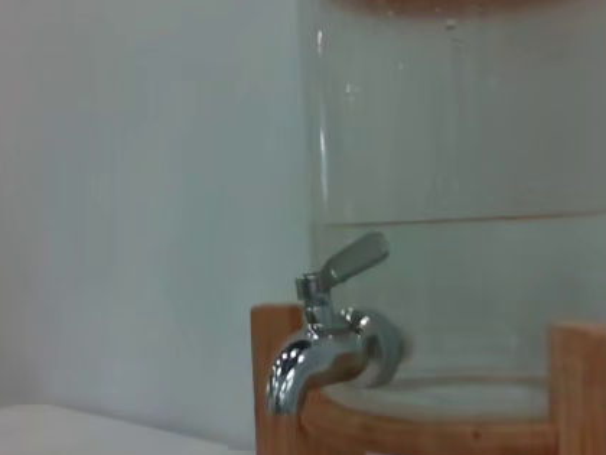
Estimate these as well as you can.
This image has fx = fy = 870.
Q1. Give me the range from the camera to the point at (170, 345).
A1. 76.9 centimeters or so.

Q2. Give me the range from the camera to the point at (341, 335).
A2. 34.7 centimeters or so.

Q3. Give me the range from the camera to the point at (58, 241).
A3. 87.8 centimeters or so.

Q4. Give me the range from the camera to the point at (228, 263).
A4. 71.1 centimeters or so.

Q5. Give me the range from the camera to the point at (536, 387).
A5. 34.2 centimeters or so.

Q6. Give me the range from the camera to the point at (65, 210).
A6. 86.6 centimeters or so.

